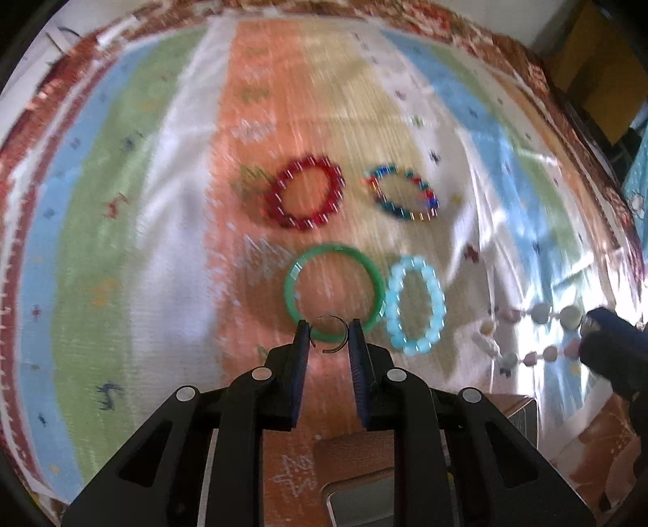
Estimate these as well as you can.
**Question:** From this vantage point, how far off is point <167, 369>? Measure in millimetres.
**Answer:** 137 millimetres.

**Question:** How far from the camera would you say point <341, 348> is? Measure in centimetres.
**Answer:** 16.8 centimetres.

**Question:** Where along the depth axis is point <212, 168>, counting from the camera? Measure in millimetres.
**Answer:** 193 millimetres.

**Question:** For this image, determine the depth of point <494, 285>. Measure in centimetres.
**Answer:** 20.4 centimetres.

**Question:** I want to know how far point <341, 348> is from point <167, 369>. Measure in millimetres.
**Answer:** 126 millimetres.

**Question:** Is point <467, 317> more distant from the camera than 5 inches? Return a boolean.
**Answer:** True

